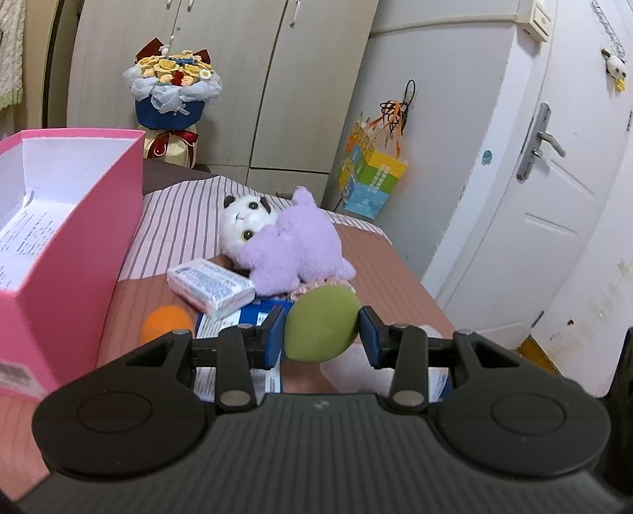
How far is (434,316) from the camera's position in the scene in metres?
0.326

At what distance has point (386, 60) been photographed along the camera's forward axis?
0.885 m

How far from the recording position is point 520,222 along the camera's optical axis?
2.331 ft

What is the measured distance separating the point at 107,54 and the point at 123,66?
81 millimetres

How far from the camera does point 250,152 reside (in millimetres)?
1007

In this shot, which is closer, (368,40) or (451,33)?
(451,33)

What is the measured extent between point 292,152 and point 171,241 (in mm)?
846

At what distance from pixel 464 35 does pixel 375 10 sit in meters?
0.488

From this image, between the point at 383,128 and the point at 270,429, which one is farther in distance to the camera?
the point at 383,128

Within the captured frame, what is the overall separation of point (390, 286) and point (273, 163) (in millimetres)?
836

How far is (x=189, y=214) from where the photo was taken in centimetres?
35.4

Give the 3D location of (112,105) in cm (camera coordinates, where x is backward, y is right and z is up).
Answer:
(-69.5, -66.2, 44.3)

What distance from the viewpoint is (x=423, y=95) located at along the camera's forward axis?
718 mm

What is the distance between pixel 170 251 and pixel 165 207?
9.5cm

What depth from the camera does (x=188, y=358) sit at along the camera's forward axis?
8.2 cm

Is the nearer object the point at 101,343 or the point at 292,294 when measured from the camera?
the point at 101,343

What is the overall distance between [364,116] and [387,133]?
0.271 meters

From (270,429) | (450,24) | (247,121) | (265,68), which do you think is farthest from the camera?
(247,121)

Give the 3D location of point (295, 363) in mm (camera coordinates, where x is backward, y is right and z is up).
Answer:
(-218, -19, -94)

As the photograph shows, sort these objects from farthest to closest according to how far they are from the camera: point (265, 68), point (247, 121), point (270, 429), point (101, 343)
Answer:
point (247, 121), point (265, 68), point (101, 343), point (270, 429)

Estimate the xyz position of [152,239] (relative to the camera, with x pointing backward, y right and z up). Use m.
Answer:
(-0.297, -0.189, 0.005)

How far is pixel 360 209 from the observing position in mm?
826

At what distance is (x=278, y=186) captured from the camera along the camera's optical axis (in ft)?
3.717
